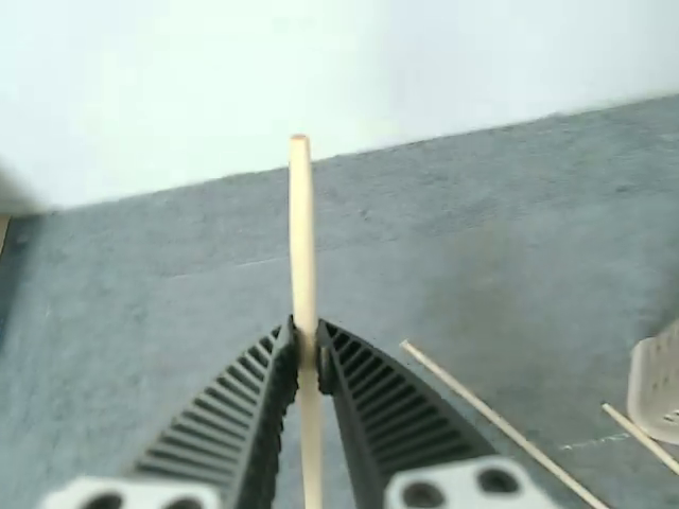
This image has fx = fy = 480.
Question: What's the distance to the spot at x=260, y=415 from the camera position?
Answer: 91 millimetres

Question: How far off is the spot at x=187, y=432 from whoever took this picture?
Answer: 88 millimetres

Question: From the camera, how far is the spot at x=191, y=466?
Answer: 82 millimetres

Question: camera to the spot at x=40, y=112 distance pls
Answer: 398 millimetres

Question: Distance, the spot at x=260, y=415 to the spot at x=187, y=432?
Answer: 13 millimetres

Question: Work out how far the spot at x=561, y=134 is from the camera's viewpoint.
Answer: 458 millimetres

